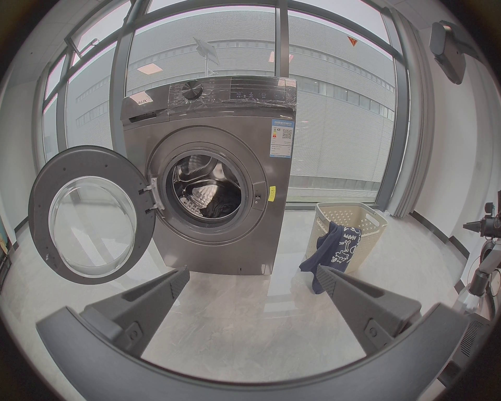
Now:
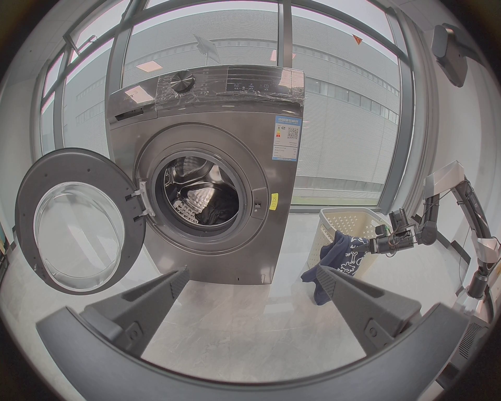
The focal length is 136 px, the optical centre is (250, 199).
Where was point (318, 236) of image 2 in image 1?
[315, 228]
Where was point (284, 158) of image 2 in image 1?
[280, 155]
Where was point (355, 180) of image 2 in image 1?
[351, 177]
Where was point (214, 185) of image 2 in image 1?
[217, 182]
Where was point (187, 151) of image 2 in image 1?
[195, 150]
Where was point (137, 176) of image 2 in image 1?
[148, 173]
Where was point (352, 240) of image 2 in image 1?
[345, 229]
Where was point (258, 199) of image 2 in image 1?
[258, 191]
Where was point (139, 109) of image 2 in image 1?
[152, 113]
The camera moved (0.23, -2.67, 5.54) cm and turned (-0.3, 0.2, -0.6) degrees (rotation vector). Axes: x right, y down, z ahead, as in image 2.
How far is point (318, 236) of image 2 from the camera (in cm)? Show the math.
Match in image 1: (315, 228)
Lens distortion: too large to triangulate
Depth by eye: about 61.2 cm
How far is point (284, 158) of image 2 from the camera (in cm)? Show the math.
Match in image 1: (280, 155)
Lens distortion: small
With the camera's turn undone = (280, 155) rotated by (0.3, -0.2, 0.6) degrees = (280, 155)
Disparity in x = 280 - 284 = -4 px, too small to triangulate
Depth by eye: about 33.8 cm
